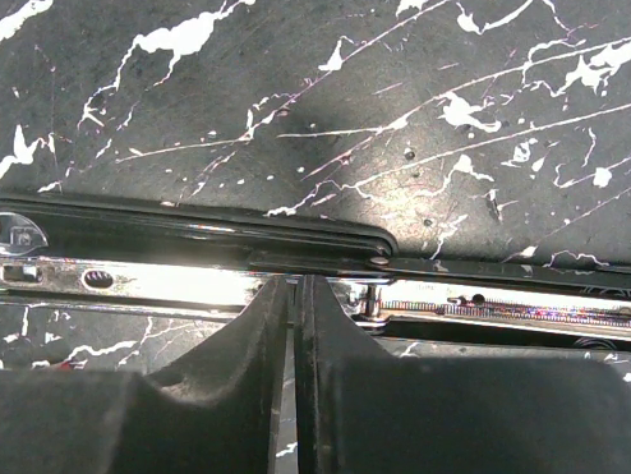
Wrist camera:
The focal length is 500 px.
### Range to the spot at pixel <188, 345>?
7.5 inches.

### Tell me how far it is between the spot at pixel <325, 148> and the spot at pixel <76, 67>.
3.6 inches.

### Give the depth of the spot at pixel <76, 67> relative to the camera.
6.9 inches.

